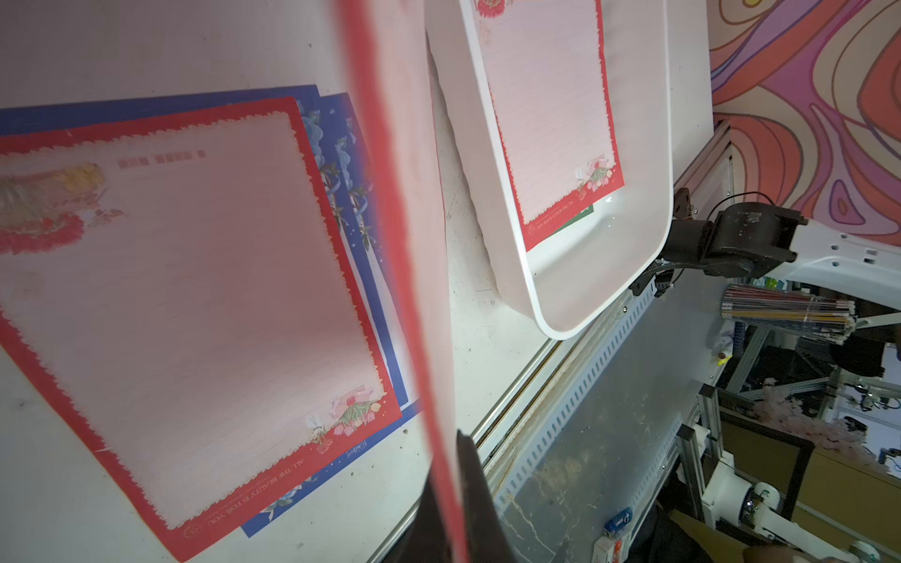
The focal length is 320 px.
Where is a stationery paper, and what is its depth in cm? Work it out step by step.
Pixel: (186, 327)
Edge pixels: (116, 122), (247, 519)
Size in the image = sqrt((247 - 116)**2 + (519 - 122)**2) = 418 px
Real size ~ 24.9 cm
Depth = focal length * real size / size in the image = 320 * 24.9 / 418 = 19.1 cm
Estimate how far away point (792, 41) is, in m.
0.491
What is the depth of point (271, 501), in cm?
23.6
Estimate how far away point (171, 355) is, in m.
0.189
